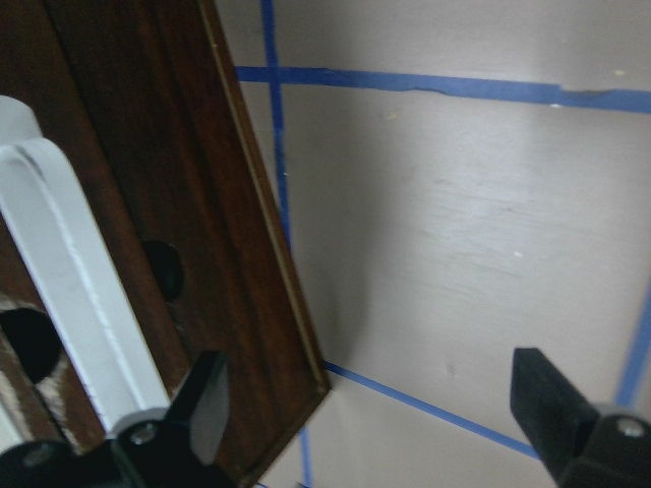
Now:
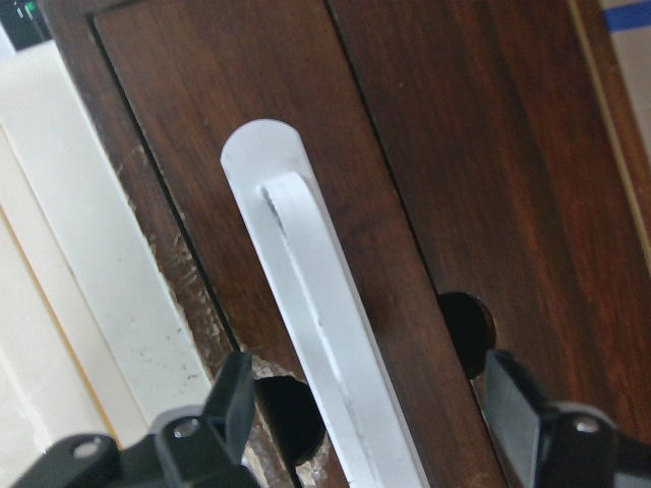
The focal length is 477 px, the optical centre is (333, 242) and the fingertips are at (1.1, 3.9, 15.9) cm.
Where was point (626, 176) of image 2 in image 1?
[252, 170]
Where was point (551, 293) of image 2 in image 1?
[215, 242]
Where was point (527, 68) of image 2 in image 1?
[193, 93]
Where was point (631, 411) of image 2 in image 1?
[265, 317]
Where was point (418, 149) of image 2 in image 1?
[124, 136]
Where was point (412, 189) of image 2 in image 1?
[121, 164]
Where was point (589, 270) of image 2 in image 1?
[236, 228]
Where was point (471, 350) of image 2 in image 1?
[168, 281]
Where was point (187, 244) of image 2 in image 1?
out of view
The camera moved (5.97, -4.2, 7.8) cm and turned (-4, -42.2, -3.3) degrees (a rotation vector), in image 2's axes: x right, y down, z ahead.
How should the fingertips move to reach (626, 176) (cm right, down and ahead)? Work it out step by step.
In image 1: (252, 170)
Lens distortion: small
Corrected for the turn = (252, 170) rotated by (4, 42.2, 3.3) degrees = (646, 125)
Shift in y = 125 - 176 = -51 px
Pixels from centre = 125 - 242 = -117 px
Depth = (focal length * move down - pixels from centre * move ahead) / shift = (477 * (-4.2) - (-117) * 7.8) / (-51) = (-2003.4 - (-912.6)) / (-51) = -1090.8 / (-51) = 21.4 cm
Right of the camera = (x - centre x) * depth / focal length = (626 - 333) * 21.4 / 477 = 13.1 cm
Down from the camera = (y - centre y) * depth / focal length = (176 - 242) * 21.4 / 477 = -3.0 cm
From the fingertips = (right, down, depth) - fingertips = (13.1, -3.0, 21.4) - (1.1, 3.9, 15.9) = (12.0, -6.9, 5.5) cm
Between the fingers? no
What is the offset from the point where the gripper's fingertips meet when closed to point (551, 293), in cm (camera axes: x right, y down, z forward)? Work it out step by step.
In image 1: (215, 242)
Lens distortion: small
Corrected for the turn = (215, 242) rotated by (4, 42.2, 3.3) degrees = (591, 209)
Shift in y = 209 - 293 = -84 px
Pixels from centre = 209 - 242 = -33 px
Depth = (focal length * move down - pixels from centre * move ahead) / shift = (477 * (-4.2) - (-33) * 7.8) / (-84) = (-2003.4 - (-257.4)) / (-84) = -1746 / (-84) = 20.8 cm
Right of the camera = (x - centre x) * depth / focal length = (551 - 333) * 20.8 / 477 = 9.5 cm
Down from the camera = (y - centre y) * depth / focal length = (293 - 242) * 20.8 / 477 = 2.2 cm
From the fingertips = (right, down, depth) - fingertips = (9.5, 2.2, 20.8) - (1.1, 3.9, 15.9) = (8.4, -1.7, 4.9) cm
Between the fingers? no
